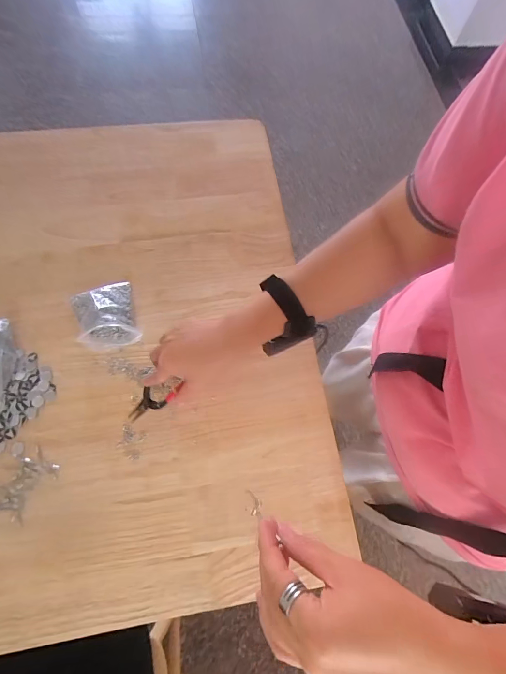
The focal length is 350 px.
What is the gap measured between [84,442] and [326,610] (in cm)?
38.2

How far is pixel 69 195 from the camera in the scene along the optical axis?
2.063 ft

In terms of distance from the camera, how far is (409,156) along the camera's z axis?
5.139ft

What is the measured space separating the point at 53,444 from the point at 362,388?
455 millimetres

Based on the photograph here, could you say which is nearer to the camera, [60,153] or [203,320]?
[203,320]

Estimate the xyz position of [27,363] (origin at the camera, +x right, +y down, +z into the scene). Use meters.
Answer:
(-0.328, 0.039, 0.514)

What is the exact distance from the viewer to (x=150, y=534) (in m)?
0.46

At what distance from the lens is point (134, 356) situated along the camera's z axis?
1.740 ft

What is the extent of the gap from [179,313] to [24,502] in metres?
0.32

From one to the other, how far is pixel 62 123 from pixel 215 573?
2.01 meters

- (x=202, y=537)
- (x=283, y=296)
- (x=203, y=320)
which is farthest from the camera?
(x=203, y=320)

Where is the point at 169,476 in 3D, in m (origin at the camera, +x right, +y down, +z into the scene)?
(-0.113, 0.188, 0.477)

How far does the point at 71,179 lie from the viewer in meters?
0.64

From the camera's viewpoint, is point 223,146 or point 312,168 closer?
point 223,146

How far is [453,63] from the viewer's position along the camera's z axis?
4.480 ft

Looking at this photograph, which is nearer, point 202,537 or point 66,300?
point 202,537

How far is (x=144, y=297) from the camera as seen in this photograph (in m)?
0.56

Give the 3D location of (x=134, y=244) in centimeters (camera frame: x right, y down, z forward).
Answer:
(-20.1, -15.6, 59.7)

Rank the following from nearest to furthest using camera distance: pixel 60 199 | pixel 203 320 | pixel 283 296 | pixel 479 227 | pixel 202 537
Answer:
pixel 479 227
pixel 283 296
pixel 202 537
pixel 203 320
pixel 60 199

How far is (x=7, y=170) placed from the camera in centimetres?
64.7

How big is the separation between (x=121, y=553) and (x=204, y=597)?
117 mm

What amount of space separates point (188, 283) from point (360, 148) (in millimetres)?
1283

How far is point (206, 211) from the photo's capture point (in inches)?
24.69
